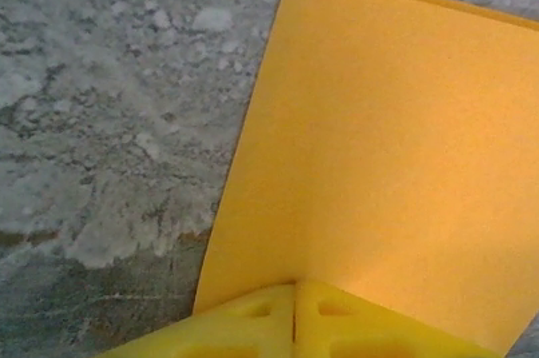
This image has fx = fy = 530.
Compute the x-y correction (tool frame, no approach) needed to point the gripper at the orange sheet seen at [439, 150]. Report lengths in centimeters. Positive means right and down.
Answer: (2.4, -2.9)
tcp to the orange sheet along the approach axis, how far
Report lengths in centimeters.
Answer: 0.7
